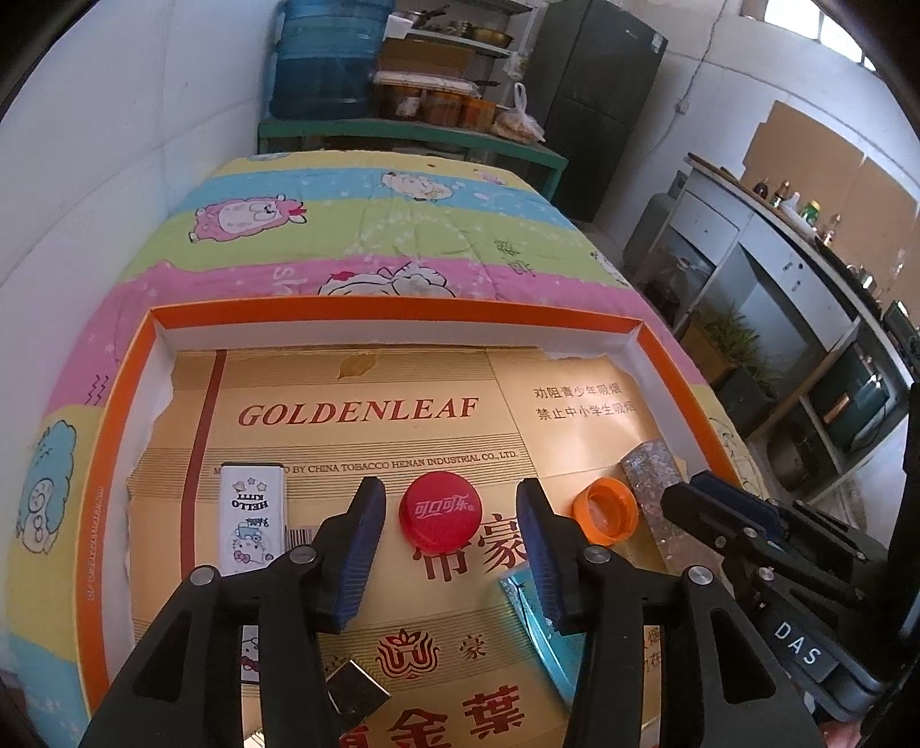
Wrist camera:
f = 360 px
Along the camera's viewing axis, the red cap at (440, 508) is 12.0 cm out.
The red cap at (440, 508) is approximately 3.1 cm in width.
